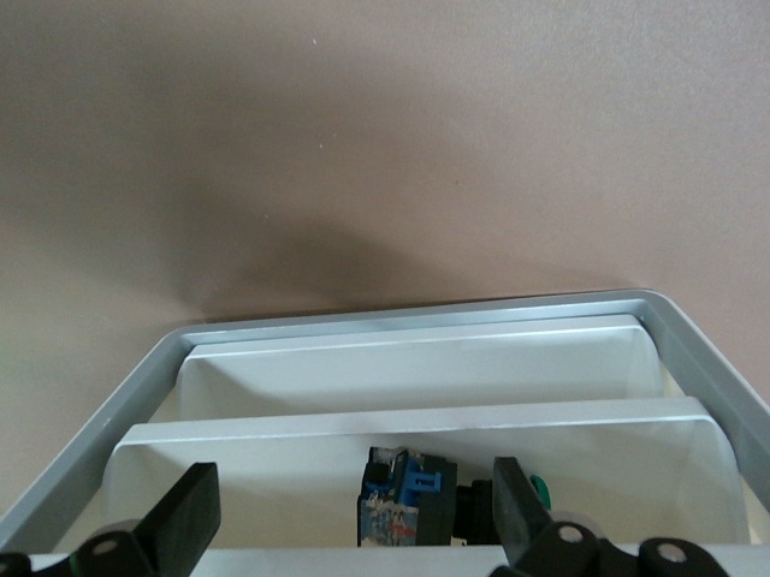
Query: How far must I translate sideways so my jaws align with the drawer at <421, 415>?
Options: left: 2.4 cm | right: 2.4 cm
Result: right: 2.4 cm
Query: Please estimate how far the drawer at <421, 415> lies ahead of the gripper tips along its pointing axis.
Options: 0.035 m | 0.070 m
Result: 0.035 m
